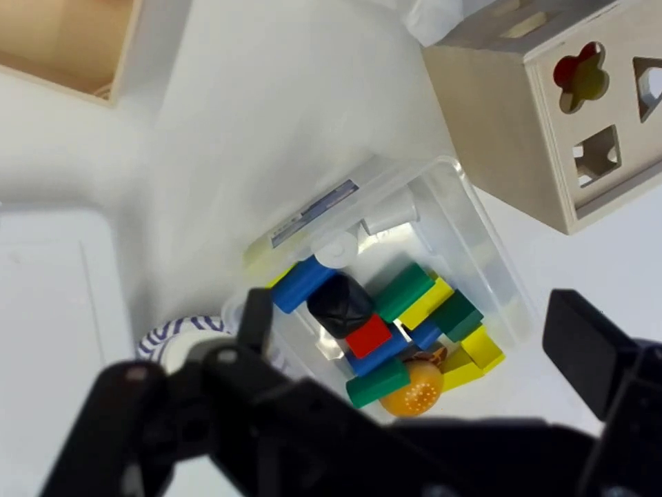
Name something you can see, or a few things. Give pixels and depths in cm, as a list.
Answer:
- red block [369, 337]: 49.1 cm
- blue block [301, 283]: 44.6 cm
- plastic box [466, 223]: 41.0 cm

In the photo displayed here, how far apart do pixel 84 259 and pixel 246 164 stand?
0.146 m

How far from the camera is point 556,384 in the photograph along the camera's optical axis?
2.099ft

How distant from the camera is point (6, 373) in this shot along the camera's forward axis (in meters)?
0.390

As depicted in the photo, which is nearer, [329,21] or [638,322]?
[329,21]

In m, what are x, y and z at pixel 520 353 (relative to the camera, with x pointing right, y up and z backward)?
(0.222, -0.123, -0.601)

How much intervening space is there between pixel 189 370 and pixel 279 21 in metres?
0.336

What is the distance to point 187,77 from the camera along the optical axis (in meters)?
0.382

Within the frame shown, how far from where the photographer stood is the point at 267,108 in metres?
0.408

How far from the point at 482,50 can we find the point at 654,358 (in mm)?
274

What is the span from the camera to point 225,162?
416 mm

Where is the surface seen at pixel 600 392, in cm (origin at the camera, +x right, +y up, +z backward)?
(6.9, -3.7, -13.3)

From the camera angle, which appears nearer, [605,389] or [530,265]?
[605,389]

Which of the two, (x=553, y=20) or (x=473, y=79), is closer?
(x=553, y=20)

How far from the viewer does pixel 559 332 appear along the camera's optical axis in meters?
0.153

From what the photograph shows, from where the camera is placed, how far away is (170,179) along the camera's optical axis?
0.409m

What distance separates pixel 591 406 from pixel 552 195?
251 millimetres

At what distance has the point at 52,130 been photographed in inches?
14.56
